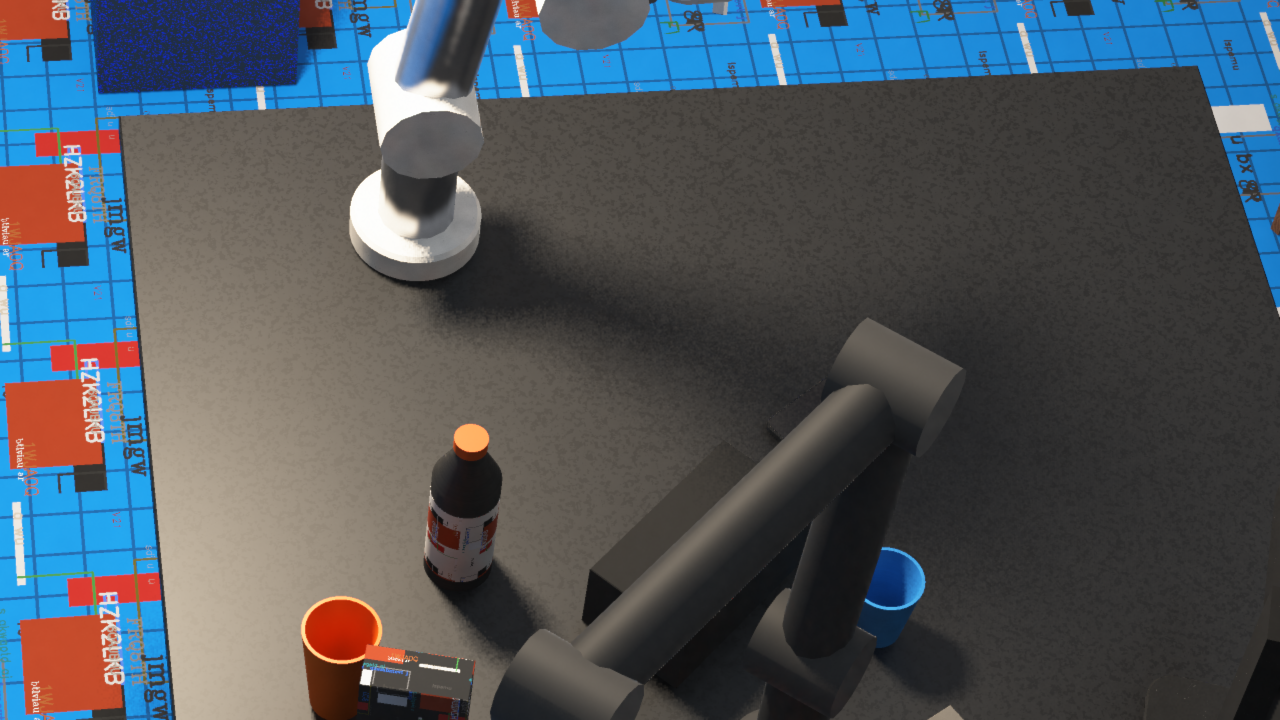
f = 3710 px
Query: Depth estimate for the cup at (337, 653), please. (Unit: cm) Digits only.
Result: 323
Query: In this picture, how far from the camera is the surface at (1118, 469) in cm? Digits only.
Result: 349
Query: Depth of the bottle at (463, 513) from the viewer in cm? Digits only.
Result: 323
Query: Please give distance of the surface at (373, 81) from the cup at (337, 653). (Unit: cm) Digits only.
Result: 55
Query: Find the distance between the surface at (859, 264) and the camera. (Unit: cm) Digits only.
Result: 361
